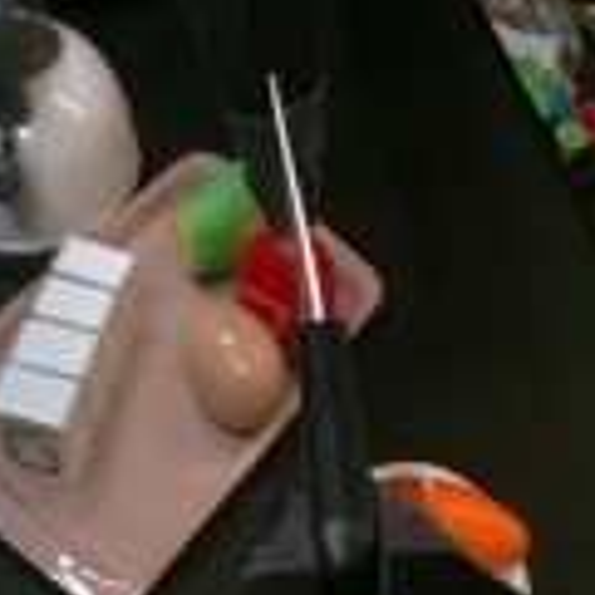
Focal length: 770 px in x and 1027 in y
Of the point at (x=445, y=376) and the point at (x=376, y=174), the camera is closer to the point at (x=445, y=376).
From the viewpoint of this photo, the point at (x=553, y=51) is 98.0cm away.
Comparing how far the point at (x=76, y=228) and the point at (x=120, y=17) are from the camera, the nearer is the point at (x=76, y=228).
